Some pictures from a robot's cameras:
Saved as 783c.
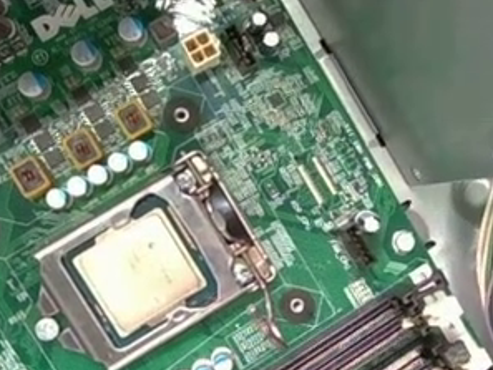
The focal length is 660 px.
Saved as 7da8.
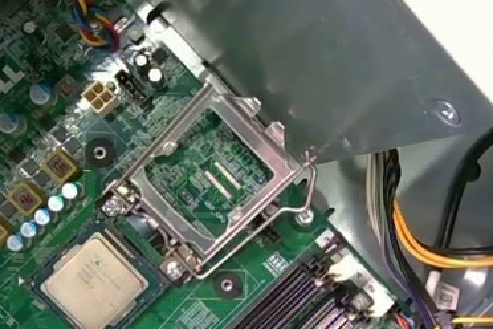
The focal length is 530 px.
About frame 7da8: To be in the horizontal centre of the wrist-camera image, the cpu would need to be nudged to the right.
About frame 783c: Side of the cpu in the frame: left.
